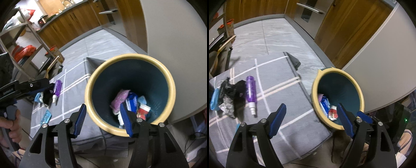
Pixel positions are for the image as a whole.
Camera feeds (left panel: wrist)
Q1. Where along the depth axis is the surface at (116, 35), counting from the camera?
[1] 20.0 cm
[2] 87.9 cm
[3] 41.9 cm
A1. 2

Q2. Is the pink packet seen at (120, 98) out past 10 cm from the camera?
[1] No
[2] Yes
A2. 2

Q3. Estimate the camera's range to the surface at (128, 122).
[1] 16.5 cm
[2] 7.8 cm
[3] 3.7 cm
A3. 2

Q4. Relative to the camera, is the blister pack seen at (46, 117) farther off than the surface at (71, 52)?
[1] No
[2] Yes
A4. 1

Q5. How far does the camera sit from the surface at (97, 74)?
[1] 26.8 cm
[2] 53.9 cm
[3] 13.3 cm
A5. 1

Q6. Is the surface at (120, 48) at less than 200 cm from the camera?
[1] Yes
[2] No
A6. 1

